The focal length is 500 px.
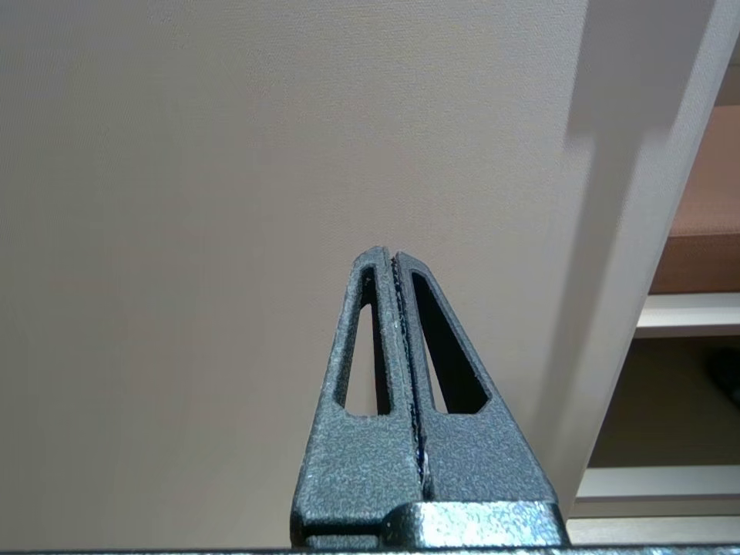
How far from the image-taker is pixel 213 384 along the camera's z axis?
474mm

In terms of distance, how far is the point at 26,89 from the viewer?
32.5 cm

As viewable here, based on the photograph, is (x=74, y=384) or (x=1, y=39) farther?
(x=74, y=384)

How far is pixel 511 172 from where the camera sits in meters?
0.374

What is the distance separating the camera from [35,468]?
0.541m

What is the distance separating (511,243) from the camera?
1.334 ft

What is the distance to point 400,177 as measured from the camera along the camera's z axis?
0.370 meters

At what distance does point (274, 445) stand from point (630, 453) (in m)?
0.660

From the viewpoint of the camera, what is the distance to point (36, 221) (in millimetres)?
376

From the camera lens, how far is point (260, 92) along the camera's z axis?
1.093 ft

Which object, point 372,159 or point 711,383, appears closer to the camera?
point 372,159

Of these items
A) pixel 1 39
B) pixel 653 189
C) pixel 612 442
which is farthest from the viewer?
pixel 612 442

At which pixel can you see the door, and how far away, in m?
(159, 193), 0.367 m

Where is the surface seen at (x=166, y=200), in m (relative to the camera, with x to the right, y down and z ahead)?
(-0.153, -0.058, 0.371)

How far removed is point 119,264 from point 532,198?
331 millimetres

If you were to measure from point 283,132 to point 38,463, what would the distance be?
47.7 cm

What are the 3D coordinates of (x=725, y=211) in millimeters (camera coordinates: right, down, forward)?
(451, -84, 654)

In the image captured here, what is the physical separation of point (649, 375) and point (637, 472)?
0.776ft
